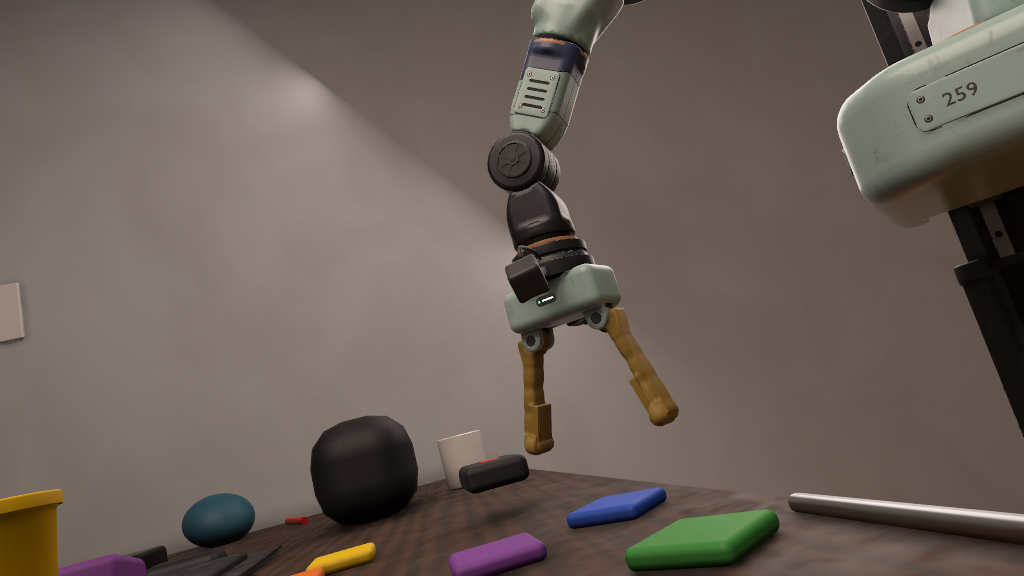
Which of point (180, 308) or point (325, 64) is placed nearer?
point (180, 308)

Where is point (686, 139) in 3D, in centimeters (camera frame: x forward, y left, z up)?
(213.8, -55.6, 47.3)

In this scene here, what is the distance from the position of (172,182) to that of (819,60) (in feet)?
6.871

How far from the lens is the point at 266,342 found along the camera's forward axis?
1795 millimetres

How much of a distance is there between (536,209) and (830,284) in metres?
1.825

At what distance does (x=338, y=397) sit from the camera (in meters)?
1.789

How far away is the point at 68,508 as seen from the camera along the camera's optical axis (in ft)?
5.356

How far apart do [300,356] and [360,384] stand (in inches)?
6.97

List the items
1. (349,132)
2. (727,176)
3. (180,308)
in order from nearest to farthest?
(180,308) < (349,132) < (727,176)

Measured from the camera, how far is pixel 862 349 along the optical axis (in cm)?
205.3

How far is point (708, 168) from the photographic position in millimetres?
2125

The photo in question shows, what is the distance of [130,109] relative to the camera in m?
1.893

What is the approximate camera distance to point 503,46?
2.120 meters

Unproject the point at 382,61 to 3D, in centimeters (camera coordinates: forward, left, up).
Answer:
(204.5, 39.5, 69.1)

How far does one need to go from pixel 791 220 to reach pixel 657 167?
461 millimetres

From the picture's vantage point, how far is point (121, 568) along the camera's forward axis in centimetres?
51.7

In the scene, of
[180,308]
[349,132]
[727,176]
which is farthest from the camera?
[727,176]

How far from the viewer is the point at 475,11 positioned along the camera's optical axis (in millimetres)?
2136

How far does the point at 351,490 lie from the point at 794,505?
749 mm

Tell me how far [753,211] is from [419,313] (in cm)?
109.1

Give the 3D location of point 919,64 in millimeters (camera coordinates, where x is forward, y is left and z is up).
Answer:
(413, -251, 138)

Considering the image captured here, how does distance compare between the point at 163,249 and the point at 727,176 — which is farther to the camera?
the point at 727,176

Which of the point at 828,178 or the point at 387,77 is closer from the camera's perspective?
the point at 387,77
